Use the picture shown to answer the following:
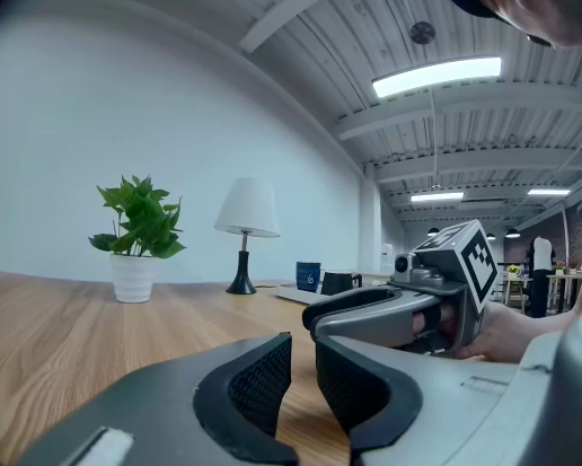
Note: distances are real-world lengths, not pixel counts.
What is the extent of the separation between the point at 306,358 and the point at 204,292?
38.5 centimetres

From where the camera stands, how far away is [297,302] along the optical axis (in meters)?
0.44

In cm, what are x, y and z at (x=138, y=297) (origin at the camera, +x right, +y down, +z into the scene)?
(-30.8, 12.5, 26.1)

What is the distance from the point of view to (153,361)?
0.12m

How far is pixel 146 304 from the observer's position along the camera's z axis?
0.888 feet

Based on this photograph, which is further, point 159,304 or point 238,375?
point 159,304

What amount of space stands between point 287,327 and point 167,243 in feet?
1.10

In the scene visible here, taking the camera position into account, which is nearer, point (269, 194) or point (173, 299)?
point (173, 299)

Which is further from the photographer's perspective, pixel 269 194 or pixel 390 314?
pixel 269 194

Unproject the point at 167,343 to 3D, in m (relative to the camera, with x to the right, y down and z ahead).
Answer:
(-0.154, 0.134, 0.159)

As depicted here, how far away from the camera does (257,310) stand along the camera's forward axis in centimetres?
34.1

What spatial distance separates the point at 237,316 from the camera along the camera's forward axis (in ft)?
0.97

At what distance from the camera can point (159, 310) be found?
0.838 feet

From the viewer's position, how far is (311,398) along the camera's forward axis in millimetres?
105

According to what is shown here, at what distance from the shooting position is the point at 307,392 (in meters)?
0.11

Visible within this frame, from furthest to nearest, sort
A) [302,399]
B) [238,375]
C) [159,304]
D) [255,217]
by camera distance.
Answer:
[255,217] > [159,304] > [302,399] > [238,375]

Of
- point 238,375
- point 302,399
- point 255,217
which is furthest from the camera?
point 255,217

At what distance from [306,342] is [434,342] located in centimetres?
16.3

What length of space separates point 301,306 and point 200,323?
243 mm

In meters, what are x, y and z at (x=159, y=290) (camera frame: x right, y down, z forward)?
(-0.364, 0.154, 0.387)

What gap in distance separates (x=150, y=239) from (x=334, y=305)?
379 mm

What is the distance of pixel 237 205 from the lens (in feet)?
1.53

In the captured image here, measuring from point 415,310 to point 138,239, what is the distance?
464mm
